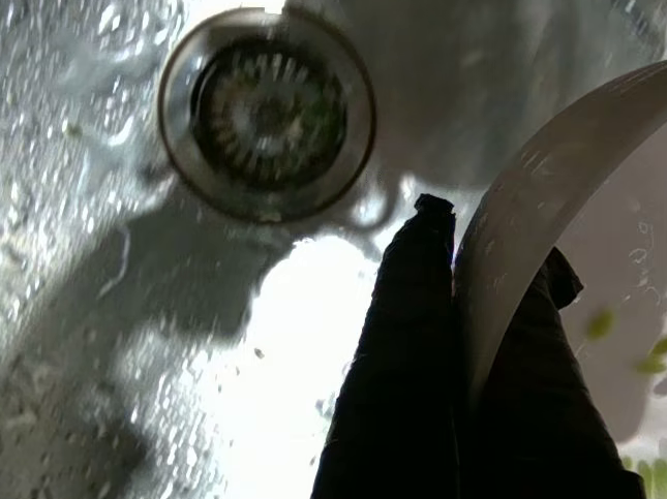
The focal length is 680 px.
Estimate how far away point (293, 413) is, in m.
0.430
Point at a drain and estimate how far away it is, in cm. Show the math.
Location: (267, 118)
Edges: (159, 108), (371, 124)
Apparent span = sqrt((371 - 159)^2 + (124 - 108)^2) = 213 px
Real span: about 12.2 cm
Depth = focal length * real span / apparent span = 680 * 12.2 / 213 = 38.9 cm
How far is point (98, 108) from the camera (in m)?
0.376
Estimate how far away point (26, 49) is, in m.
0.363
